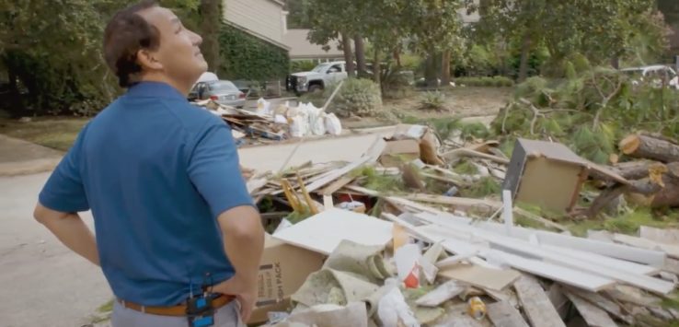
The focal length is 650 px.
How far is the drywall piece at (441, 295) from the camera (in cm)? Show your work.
Edge pixels: (418, 305), (461, 282)
Actual size: about 27.3 cm
Apparent size = sqrt((461 - 418)^2 + (305 - 282)^2) = 49 px
Distance from the camera = focal length * actual size / apparent size = 650 * 27.3 / 49 = 362.1 cm
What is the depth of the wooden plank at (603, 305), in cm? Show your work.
Edge pixels: (563, 287), (632, 321)
Actual size: about 43.6 cm
Apparent size = sqrt((632 - 563)^2 + (321 - 287)^2) = 77 px
Distance from the camera = focal length * actual size / apparent size = 650 * 43.6 / 77 = 368.1 cm
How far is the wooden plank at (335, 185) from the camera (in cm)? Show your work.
Edge pixels: (322, 195), (352, 176)
Actual size: about 33.9 cm
Apparent size = sqrt((352 - 322)^2 + (195 - 176)^2) = 36 px
Distance from the camera = focal length * actual size / apparent size = 650 * 33.9 / 36 = 612.1 cm
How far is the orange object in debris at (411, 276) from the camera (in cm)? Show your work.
Edge pixels: (414, 263), (414, 288)
Actual size: about 14.4 cm
Apparent size = 288 - 263 = 25 px
Distance from the camera = focal length * actual size / apparent size = 650 * 14.4 / 25 = 374.4 cm
